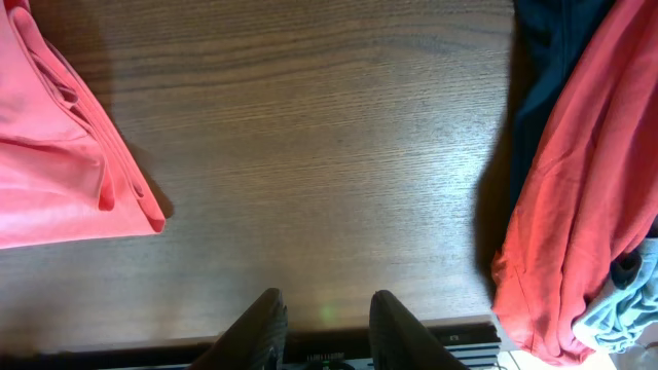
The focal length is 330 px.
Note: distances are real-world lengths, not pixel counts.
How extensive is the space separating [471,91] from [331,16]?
0.107m

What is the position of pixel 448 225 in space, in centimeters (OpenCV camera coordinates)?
(11.0, 3.7, 29.9)

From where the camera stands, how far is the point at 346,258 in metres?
0.324

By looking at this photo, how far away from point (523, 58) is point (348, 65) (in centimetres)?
11.5

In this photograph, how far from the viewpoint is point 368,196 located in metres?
0.281

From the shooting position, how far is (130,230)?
0.979 feet

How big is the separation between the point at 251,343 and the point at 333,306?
32.0 centimetres

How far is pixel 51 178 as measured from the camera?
0.250 metres

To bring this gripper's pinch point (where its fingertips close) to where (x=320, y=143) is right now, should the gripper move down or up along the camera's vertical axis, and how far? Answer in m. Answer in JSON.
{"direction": "up", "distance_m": 0.066}

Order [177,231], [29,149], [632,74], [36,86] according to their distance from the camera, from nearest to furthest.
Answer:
[632,74], [36,86], [29,149], [177,231]

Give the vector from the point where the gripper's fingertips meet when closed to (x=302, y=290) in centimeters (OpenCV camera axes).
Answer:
(-2.4, 7.8, 25.7)

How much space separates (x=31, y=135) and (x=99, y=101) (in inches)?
1.92

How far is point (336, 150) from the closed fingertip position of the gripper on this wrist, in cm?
17.3

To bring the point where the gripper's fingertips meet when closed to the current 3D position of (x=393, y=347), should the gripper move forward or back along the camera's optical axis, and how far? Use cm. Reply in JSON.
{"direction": "back", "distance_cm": 2.0}

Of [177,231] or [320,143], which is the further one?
[177,231]

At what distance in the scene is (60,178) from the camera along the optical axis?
0.819ft

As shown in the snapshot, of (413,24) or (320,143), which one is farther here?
(320,143)

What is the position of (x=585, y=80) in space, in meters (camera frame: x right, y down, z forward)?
(0.152, -0.060, 0.193)

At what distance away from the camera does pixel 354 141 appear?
9.92 inches

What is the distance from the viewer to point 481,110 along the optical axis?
9.33 inches

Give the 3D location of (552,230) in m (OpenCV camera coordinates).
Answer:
(0.169, 0.035, 0.247)

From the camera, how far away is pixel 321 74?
0.224 meters

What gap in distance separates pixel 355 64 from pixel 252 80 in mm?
70

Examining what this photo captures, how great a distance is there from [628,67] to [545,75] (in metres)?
0.039

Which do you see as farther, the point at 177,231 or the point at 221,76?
the point at 177,231

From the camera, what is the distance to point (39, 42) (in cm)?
20.3

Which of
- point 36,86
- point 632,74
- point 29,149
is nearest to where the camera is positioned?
point 632,74
